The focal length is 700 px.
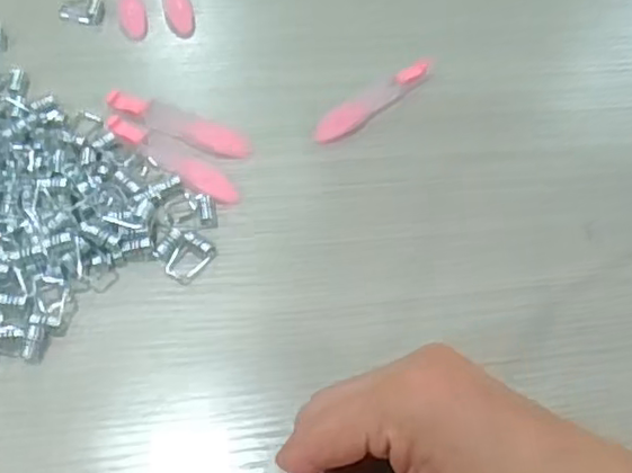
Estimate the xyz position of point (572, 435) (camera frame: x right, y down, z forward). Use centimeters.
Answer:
(8.3, 6.4, 22.5)

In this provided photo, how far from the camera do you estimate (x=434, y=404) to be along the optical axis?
0.214 metres

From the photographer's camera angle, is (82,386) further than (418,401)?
Yes

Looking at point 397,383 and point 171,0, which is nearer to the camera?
point 397,383

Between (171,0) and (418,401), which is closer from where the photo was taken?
(418,401)

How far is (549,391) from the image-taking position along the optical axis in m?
0.294

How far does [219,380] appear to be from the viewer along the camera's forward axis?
296 mm

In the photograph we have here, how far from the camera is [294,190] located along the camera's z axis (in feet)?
1.138

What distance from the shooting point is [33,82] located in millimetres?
375

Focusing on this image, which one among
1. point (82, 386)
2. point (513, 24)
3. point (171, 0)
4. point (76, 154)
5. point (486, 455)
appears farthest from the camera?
point (513, 24)

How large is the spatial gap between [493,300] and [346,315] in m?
0.067

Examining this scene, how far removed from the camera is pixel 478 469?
208 millimetres

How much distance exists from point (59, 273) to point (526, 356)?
207 mm

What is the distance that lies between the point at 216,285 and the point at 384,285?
0.076m

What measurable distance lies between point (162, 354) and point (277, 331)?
50mm

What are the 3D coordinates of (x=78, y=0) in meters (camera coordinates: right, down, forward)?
(-0.135, -0.134, 0.405)

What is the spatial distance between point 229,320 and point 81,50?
0.184 meters

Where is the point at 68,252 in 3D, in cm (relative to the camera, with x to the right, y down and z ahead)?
(-11.0, 0.7, 31.5)

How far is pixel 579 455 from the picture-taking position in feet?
0.708

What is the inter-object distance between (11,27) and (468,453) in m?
0.333

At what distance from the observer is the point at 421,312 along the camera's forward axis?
31.1cm

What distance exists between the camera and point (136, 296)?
12.41 inches

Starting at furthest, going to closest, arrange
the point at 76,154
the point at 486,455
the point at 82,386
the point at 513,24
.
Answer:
the point at 513,24, the point at 76,154, the point at 82,386, the point at 486,455
